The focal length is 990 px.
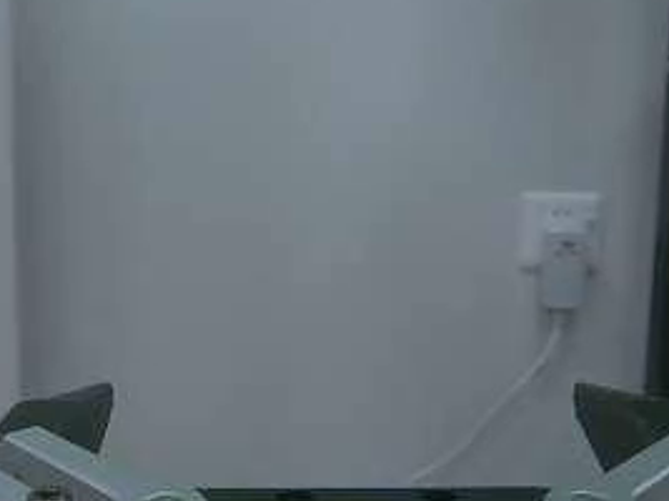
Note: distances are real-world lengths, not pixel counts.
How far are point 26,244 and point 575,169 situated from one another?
1.992 ft

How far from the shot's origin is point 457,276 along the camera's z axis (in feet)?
3.602

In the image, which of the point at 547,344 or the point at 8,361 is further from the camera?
the point at 547,344

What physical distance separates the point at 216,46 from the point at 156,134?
11.6 centimetres

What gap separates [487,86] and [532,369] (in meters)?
0.320

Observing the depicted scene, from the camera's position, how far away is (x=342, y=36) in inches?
40.89

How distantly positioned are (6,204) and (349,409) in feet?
1.593

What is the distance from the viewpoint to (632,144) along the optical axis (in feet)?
3.502

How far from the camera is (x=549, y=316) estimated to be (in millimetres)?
1108

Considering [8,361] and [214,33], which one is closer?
[8,361]

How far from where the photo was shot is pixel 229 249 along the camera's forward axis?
109.0 centimetres

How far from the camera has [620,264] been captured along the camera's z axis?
109.7cm

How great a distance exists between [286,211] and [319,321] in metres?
0.130

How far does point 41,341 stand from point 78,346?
0.042m

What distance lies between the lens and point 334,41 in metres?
1.039

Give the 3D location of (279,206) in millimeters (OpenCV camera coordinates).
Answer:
(-61, -49, 1079)

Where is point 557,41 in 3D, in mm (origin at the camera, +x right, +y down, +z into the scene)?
(236, -222, 1042)

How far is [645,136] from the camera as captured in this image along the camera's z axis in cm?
106.6

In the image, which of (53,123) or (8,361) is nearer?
(8,361)

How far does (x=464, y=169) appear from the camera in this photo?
1.072 meters

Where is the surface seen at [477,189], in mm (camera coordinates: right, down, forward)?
(154, -68, 1077)
